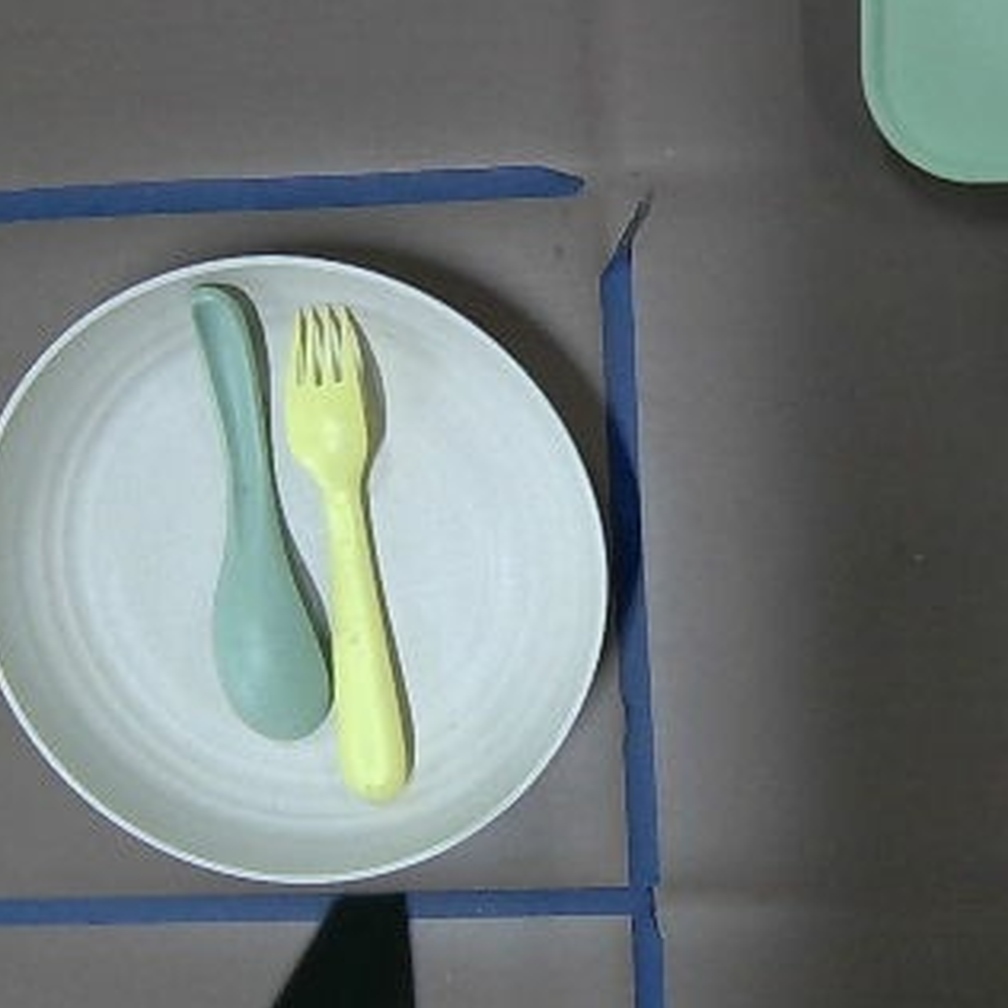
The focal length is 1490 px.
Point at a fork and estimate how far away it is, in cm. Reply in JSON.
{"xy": [330, 435], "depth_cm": 46.3}
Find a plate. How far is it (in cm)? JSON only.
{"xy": [103, 476], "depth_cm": 48.2}
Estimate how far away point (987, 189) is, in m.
0.455
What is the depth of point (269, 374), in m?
0.470
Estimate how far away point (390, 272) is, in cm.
46.9
